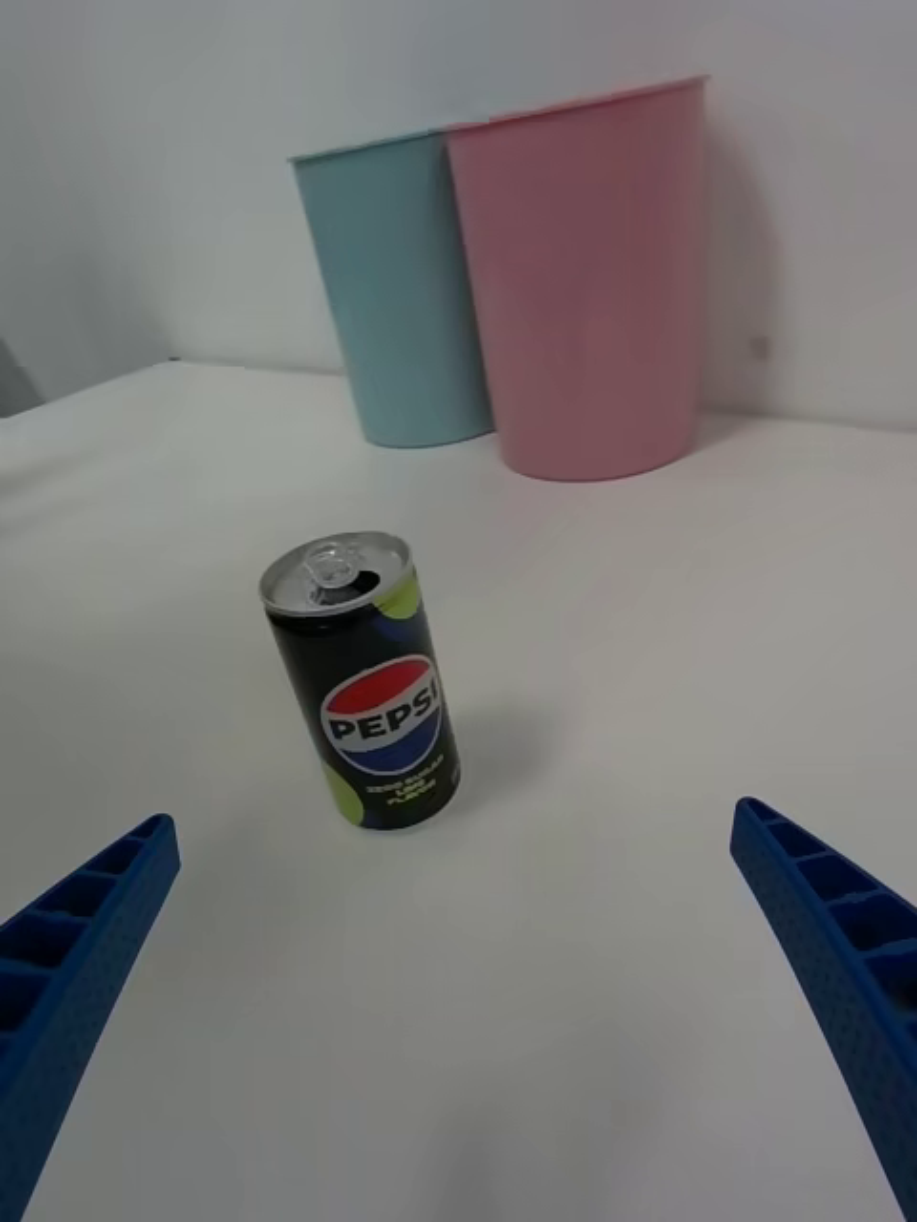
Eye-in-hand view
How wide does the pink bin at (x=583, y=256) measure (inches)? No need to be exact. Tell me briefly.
The pink bin at (x=583, y=256): about 6 inches.
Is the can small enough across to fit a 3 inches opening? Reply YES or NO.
YES
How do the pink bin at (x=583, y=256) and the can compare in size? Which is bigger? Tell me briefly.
The pink bin, at its longest.
